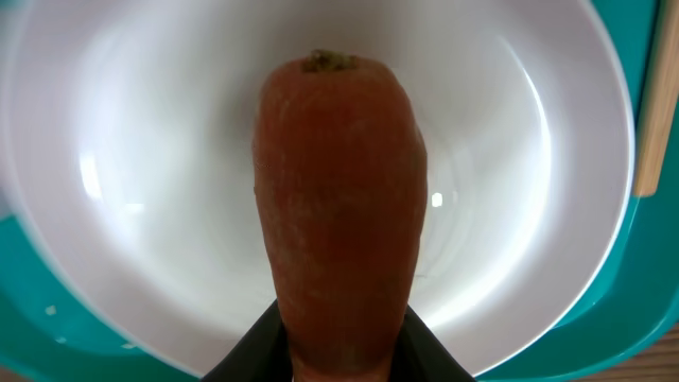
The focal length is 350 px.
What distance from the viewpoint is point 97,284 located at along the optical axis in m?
0.131

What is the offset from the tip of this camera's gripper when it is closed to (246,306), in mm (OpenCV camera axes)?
(-41, 18, 59)

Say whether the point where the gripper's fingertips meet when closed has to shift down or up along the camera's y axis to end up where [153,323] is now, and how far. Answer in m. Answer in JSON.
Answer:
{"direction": "down", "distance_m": 0.022}

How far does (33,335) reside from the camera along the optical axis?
0.175 metres

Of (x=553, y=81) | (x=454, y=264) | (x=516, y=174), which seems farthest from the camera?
(x=454, y=264)

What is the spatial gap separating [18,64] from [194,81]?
0.139 ft

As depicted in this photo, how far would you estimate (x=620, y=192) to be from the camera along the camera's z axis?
9.4cm

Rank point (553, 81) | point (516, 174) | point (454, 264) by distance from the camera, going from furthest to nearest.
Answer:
point (454, 264), point (516, 174), point (553, 81)

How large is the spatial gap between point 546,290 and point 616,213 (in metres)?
0.037

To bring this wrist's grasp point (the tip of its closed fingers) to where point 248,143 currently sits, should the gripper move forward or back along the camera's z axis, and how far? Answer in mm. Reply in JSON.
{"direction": "forward", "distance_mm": 20}

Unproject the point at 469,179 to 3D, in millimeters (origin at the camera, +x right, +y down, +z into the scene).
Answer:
(44, -4, 117)

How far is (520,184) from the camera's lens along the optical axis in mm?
115

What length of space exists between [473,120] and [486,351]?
92 mm

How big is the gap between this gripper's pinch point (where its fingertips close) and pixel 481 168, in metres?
0.066

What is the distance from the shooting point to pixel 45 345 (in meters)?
0.178

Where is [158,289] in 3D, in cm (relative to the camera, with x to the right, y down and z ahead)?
(-7.8, 4.2, 14.7)

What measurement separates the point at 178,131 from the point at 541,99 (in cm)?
11.3

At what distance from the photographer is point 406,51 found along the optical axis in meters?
0.097

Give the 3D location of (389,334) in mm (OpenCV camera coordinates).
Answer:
(11, 32, 77)

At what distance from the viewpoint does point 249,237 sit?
0.135 meters

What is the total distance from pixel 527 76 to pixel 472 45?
18mm

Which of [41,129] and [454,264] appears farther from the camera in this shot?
[454,264]

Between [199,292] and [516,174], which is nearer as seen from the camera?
[516,174]

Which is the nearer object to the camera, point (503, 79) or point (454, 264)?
point (503, 79)

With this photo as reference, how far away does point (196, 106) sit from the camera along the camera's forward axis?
11.0cm

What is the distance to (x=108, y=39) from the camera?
0.094 m

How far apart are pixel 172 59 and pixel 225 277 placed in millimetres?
88
